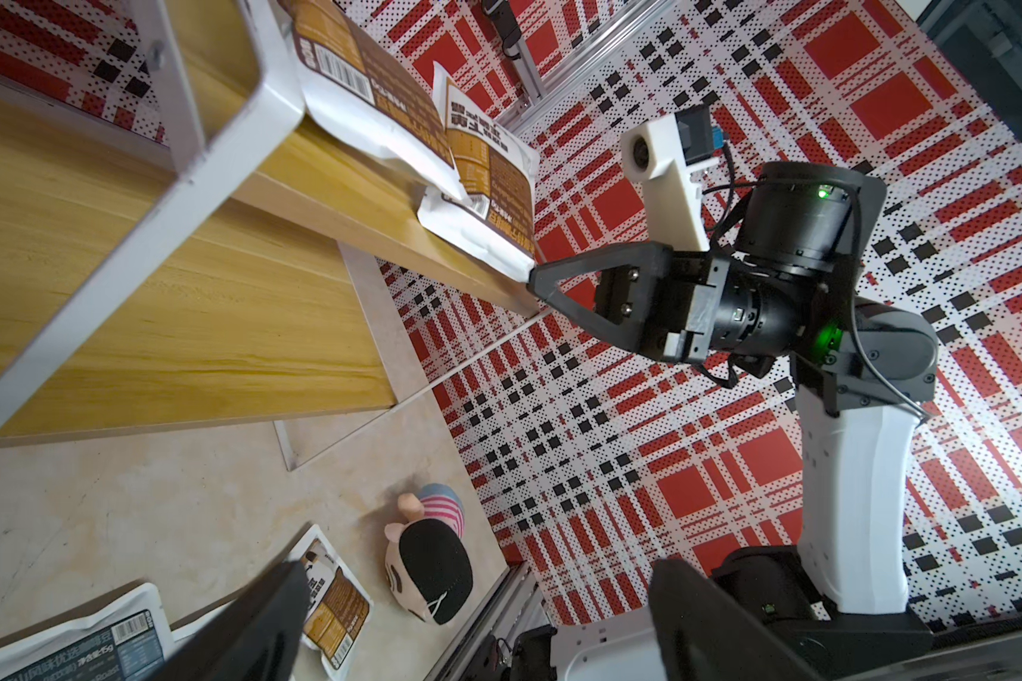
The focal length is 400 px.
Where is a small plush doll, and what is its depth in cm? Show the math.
Pixel: (426, 557)
Edges: (385, 561), (465, 549)
Apparent size = √((465 - 385)² + (561 - 549)²) = 81 px
Physical size ≈ 9.5 cm
Depth = focal length × physical size / apparent size = 400 × 9.5 / 81 = 46.9 cm
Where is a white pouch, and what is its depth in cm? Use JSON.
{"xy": [490, 227], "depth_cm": 22.4}
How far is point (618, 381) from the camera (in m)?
0.74
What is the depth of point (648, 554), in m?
0.71
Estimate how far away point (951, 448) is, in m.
0.56
